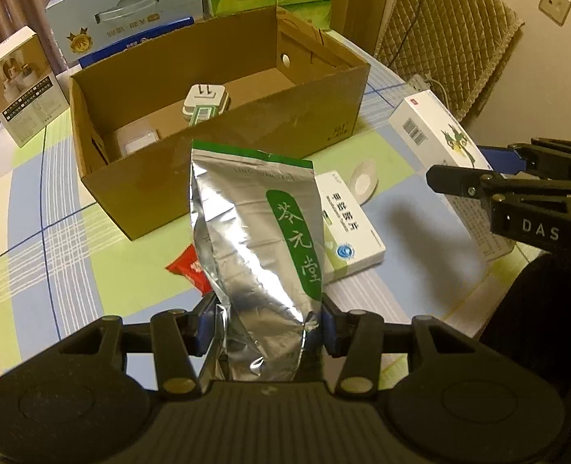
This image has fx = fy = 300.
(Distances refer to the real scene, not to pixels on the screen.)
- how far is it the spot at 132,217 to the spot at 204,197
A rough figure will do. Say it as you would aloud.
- twenty-one centimetres
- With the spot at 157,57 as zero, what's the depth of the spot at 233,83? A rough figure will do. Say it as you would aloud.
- eleven centimetres
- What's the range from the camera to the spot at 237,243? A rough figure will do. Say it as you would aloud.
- thirteen centimetres
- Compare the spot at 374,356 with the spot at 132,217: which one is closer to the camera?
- the spot at 374,356
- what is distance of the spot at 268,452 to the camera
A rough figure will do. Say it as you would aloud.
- four centimetres
